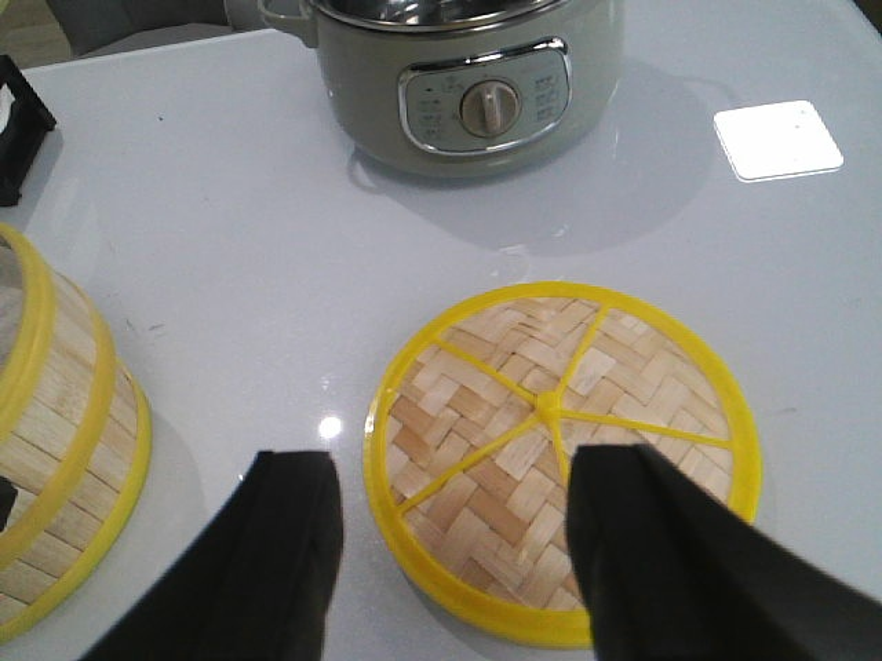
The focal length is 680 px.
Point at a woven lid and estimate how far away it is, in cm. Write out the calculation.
Position in the image: (531, 372)
Edge pixels: (403, 565), (698, 337)
Apparent size = sqrt((698 - 403)^2 + (565 - 337)^2) = 373 px
Real size: about 22.2 cm
Depth = focal length * real size / apparent size = 680 * 22.2 / 373 = 40.5 cm
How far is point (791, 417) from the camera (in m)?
0.401
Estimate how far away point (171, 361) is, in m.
0.491
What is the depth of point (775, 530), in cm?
36.4
